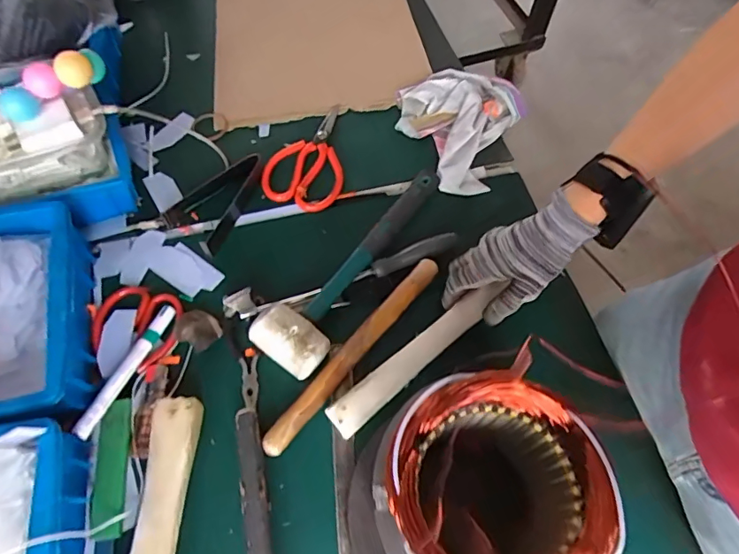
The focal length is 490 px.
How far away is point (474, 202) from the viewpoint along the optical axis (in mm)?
606

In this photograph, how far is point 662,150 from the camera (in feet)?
1.33

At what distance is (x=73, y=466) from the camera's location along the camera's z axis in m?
0.42

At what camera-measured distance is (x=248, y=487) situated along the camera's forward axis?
43.3cm

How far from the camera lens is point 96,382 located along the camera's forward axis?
47.7 centimetres

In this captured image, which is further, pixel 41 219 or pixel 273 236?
pixel 273 236

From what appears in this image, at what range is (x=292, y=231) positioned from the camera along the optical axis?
0.58m

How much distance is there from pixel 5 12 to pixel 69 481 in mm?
461

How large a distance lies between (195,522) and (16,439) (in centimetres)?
15.7

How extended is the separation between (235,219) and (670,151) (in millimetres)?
434

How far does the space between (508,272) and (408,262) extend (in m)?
0.12

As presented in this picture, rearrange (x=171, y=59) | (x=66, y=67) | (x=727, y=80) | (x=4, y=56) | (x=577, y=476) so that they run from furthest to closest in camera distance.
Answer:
1. (x=171, y=59)
2. (x=4, y=56)
3. (x=66, y=67)
4. (x=727, y=80)
5. (x=577, y=476)

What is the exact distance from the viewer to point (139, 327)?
20.28 inches

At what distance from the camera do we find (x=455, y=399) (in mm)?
318

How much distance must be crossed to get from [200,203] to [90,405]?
9.30 inches

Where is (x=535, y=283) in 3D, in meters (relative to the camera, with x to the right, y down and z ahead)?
(0.156, 0.006, 0.464)

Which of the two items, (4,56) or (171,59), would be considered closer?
(4,56)

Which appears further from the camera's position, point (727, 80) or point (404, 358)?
point (404, 358)

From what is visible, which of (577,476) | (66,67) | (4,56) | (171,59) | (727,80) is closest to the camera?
(577,476)

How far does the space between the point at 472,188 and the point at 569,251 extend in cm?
18.1

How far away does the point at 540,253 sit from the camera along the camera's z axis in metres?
0.46

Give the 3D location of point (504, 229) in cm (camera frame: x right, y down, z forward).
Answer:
(13.3, -4.7, 48.4)

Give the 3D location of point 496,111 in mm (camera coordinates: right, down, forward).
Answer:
(165, -216, 642)
